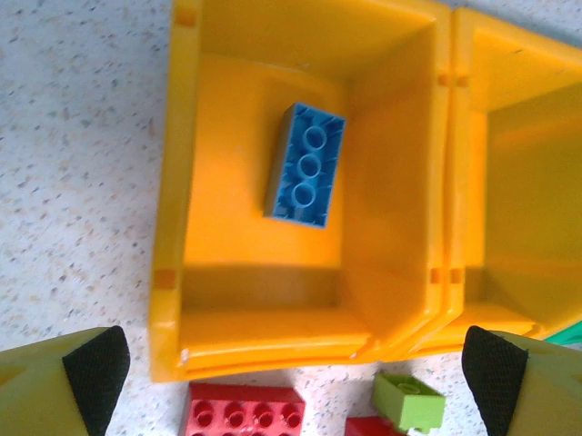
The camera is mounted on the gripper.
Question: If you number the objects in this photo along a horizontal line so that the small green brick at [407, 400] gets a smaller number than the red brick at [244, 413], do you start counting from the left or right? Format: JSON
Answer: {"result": "right"}

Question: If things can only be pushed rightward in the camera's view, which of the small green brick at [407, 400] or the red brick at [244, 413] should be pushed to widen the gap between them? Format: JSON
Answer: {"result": "the small green brick"}

